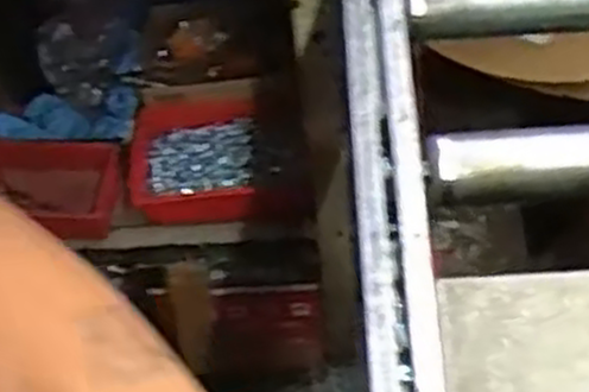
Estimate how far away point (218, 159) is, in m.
0.98
